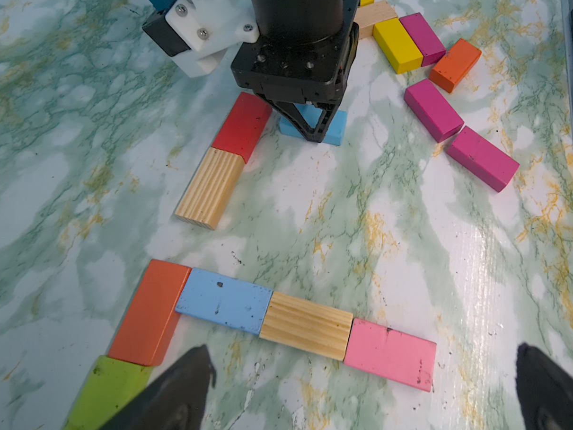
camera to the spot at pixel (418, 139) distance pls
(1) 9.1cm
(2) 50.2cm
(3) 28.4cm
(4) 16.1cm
(3)

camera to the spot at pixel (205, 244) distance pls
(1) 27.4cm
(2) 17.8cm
(1)

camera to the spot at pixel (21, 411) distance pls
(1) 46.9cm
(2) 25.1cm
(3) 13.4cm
(2)

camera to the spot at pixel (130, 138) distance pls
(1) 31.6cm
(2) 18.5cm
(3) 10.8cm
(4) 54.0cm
(1)

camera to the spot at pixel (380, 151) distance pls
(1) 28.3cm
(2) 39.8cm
(1)

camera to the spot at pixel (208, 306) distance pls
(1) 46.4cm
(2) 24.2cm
(2)

